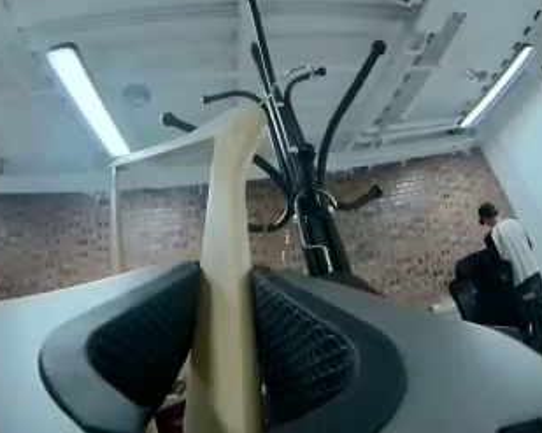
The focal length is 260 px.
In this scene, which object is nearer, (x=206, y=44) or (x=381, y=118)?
(x=206, y=44)

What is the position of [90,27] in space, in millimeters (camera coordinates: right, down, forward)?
(-2243, -2242, 2252)

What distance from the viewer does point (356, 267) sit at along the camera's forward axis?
5700mm

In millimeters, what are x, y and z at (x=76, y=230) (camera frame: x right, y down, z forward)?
(-3844, 548, 4736)

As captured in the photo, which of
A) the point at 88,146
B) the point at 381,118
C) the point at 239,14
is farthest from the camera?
the point at 381,118

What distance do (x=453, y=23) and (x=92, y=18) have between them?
234.10 inches

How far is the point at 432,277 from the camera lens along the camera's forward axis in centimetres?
590.5

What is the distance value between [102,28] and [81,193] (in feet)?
12.676

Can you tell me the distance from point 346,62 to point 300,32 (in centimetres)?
117.6

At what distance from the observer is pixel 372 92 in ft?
16.319

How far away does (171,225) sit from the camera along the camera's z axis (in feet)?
17.128

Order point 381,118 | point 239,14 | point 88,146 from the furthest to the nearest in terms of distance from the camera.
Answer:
point 381,118
point 88,146
point 239,14

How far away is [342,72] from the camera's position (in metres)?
4.349

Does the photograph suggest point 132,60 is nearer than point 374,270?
Yes

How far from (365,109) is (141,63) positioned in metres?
4.554

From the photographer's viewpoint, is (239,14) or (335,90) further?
(335,90)

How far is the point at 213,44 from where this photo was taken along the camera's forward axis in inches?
121.15

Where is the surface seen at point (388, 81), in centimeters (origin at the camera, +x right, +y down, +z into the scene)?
(229.3, -230.7, 448.2)

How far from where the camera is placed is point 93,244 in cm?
475.9

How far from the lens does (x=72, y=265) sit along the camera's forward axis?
4513 millimetres

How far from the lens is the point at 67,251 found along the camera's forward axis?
14.971 feet

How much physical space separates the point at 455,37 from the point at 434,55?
55.8 cm

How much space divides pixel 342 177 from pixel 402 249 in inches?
80.84
